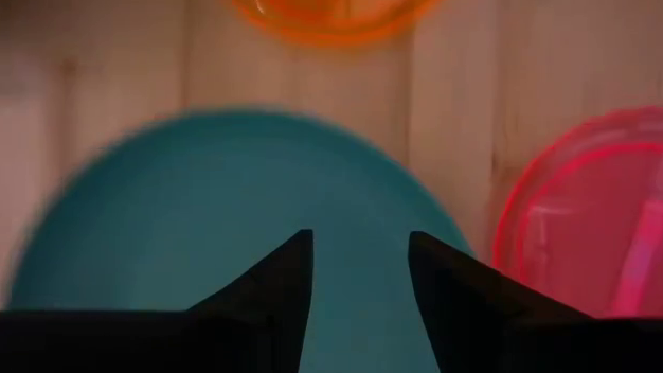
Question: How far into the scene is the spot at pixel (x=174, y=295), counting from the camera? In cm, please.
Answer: around 18.7 centimetres

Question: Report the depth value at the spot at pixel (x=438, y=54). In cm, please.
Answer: around 19.6 centimetres

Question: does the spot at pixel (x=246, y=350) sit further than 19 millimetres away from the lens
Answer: yes

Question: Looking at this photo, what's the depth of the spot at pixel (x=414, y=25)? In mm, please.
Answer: around 197 millimetres

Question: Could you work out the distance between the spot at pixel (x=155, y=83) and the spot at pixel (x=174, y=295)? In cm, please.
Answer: around 12.6 centimetres

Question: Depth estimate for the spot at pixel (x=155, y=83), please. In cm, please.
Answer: around 21.0 centimetres

